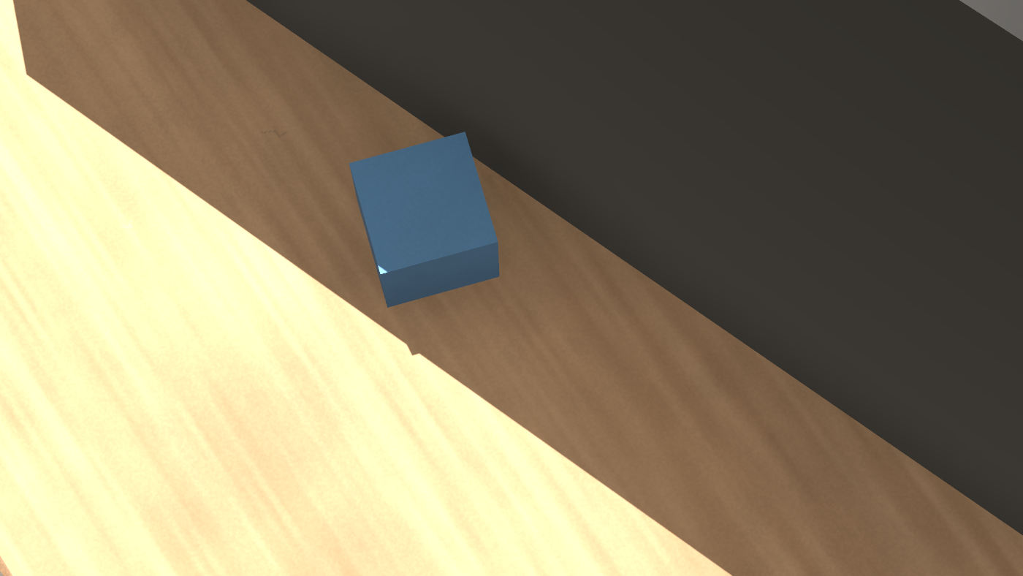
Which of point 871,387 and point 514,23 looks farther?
point 871,387

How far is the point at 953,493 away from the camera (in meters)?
0.54

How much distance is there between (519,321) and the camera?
548 millimetres

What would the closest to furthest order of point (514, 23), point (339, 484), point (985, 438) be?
point (514, 23) → point (985, 438) → point (339, 484)

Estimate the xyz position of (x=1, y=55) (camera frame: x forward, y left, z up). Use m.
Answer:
(0.568, 0.124, 0.057)

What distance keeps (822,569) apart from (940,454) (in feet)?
0.13

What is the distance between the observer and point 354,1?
0.52 metres

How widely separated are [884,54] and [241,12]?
0.24 meters

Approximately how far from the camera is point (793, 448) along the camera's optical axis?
53.9cm

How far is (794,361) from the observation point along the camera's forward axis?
53.3cm

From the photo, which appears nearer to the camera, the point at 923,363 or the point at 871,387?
the point at 923,363

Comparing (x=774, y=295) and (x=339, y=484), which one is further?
(x=339, y=484)

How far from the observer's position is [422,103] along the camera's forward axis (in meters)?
0.55

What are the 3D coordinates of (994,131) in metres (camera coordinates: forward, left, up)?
(0.362, -0.075, 0.024)

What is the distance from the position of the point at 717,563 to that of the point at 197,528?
120 mm

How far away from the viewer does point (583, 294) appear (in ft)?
1.80

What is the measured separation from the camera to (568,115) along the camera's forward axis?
488 millimetres

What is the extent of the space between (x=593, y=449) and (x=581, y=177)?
2.57 inches

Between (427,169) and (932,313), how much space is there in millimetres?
133

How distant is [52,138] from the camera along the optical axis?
56.2 cm

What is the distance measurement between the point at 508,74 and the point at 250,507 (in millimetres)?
122

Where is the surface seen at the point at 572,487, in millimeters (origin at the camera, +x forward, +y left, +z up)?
(537, -14, -46)

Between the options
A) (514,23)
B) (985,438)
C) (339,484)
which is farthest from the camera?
(339,484)
